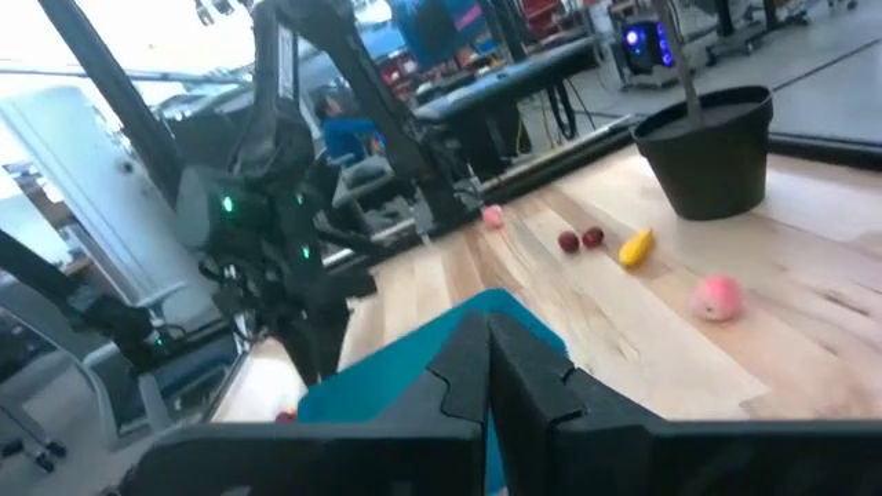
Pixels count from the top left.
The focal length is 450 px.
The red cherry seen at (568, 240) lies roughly 41.6 centimeters from the fingertips.
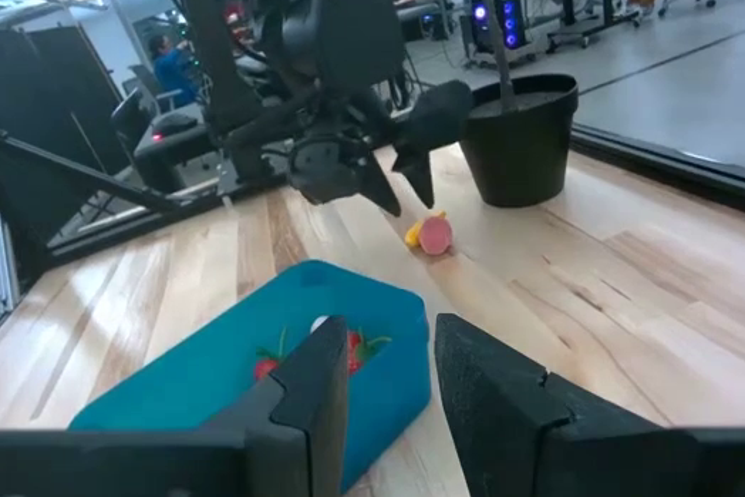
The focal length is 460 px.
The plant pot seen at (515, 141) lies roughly 34.8 centimeters from the fingertips.
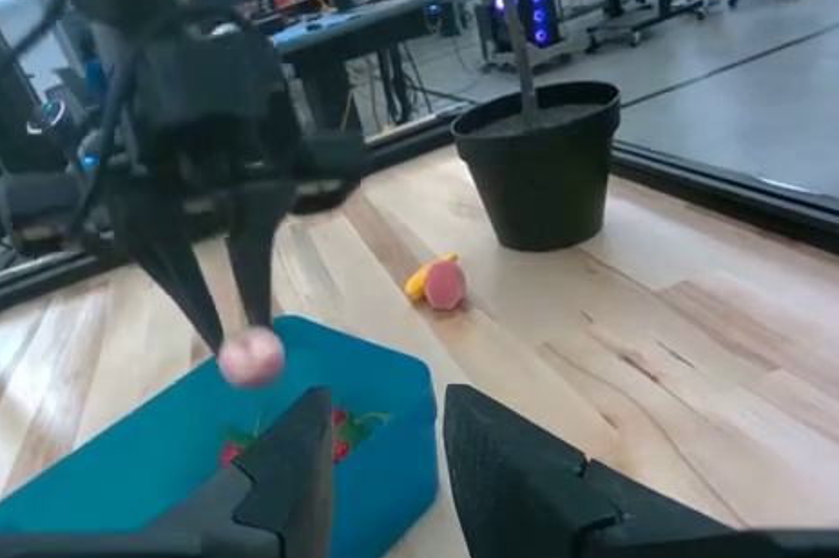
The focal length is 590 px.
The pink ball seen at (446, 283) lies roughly 31.9 centimeters from the fingertips.
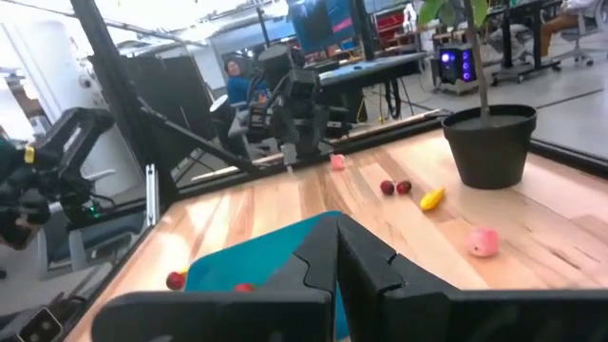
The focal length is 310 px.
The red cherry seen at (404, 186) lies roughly 41.7 centimeters from the fingertips.
